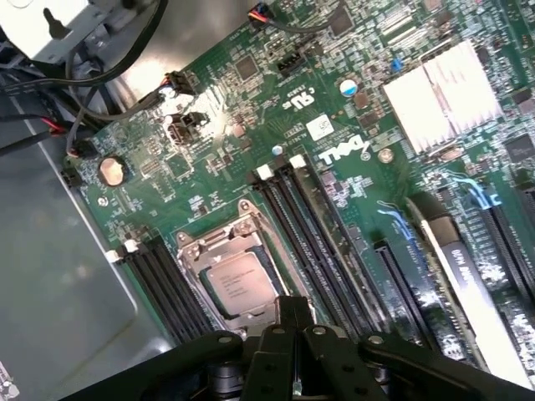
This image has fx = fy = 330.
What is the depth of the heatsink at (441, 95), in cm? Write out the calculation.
Physical size ≈ 4.2 cm
Endpoints: (424, 62), (462, 133)
Size in pixels = √((462 − 424)² + (133 − 62)²) = 81 px
Distance from the camera = focal length × physical size / size in pixels = 330 × 4.2 / 81 = 17.1 cm
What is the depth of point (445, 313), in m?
0.20
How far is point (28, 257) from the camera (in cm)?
20.6
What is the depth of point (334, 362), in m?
0.09
